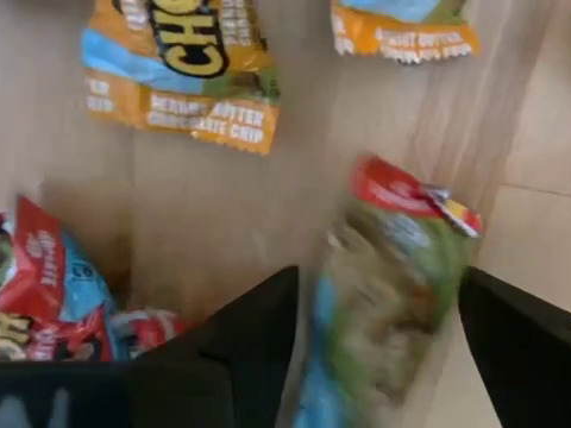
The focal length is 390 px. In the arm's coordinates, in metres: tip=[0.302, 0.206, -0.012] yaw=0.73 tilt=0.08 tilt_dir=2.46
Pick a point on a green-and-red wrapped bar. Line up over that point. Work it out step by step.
Green-and-red wrapped bar: at (395, 268)
Spot straight below the gripper: (376, 280)
Offset right in the image ~ 0.004 m
Offset up in the image ~ 0.010 m
Image right, in the arm's axes = (cos(yaw), sin(yaw)) = (cos(0.73), sin(0.73)) = (0.745, 0.667)
Image up, in the arm's axes = (-sin(yaw), cos(yaw)) = (-0.667, 0.745)
Move = offset right * image right + offset up * image up = 0.004 * (0.745, 0.667) + 0.010 * (-0.667, 0.745) = (-0.004, 0.010) m
Goal = tip + move = (0.302, 0.206) + (-0.004, 0.010) = (0.298, 0.216) m
Length of the move = sqrt((-0.004)**2 + 0.010**2) = 0.011 m
Lined up already (within 0.02 m)? 0.011 < 0.02, so yes
